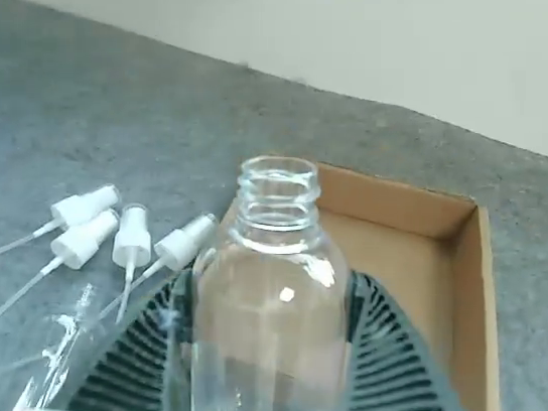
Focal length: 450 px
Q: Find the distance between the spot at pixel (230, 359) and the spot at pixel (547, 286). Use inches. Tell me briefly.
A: It's about 10.7 inches.
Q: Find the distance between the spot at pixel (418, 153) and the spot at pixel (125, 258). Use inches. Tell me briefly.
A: It's about 10.2 inches.
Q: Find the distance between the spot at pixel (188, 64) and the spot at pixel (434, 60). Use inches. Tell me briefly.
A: It's about 9.7 inches.
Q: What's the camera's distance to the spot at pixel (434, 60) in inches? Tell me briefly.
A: Depth: 15.9 inches.
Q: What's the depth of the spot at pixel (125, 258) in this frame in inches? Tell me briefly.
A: 11.0 inches, roughly.
